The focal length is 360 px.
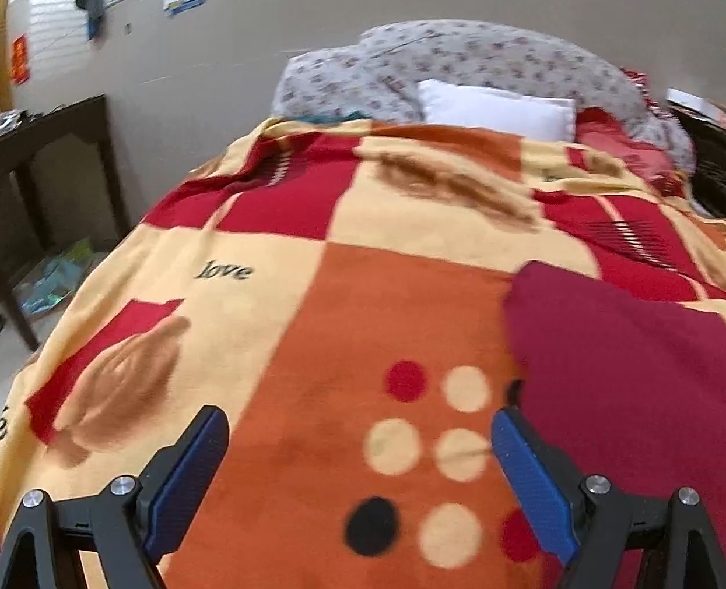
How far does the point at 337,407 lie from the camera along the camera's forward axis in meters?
0.208

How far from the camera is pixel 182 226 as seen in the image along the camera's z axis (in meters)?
0.356

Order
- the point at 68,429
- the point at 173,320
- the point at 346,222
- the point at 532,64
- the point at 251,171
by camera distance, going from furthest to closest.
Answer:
the point at 532,64, the point at 251,171, the point at 346,222, the point at 173,320, the point at 68,429

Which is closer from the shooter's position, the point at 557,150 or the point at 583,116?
the point at 557,150

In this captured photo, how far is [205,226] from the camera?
0.341 metres

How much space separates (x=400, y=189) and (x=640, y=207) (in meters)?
0.383

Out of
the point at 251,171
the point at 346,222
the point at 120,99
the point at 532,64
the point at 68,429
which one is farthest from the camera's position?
the point at 120,99

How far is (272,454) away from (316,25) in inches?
51.09

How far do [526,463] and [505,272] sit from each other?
0.232 metres

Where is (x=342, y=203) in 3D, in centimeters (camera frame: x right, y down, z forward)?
(-2.0, -9.0, 34.4)

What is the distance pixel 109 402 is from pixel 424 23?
3.542 feet

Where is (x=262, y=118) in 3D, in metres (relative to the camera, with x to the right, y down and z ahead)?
(-0.375, -0.663, 1.197)

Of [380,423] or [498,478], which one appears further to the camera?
[380,423]

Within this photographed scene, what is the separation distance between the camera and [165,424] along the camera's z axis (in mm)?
177

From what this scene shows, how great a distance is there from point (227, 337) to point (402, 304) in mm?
130

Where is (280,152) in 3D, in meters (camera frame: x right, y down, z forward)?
(-0.123, -0.214, 0.502)

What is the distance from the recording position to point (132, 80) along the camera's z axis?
3.569 feet

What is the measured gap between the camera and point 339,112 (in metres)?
0.846

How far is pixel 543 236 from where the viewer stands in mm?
313

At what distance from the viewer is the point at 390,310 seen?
268 mm

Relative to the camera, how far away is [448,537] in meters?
0.149

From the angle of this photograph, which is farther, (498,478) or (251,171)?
(251,171)

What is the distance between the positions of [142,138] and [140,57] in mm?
377
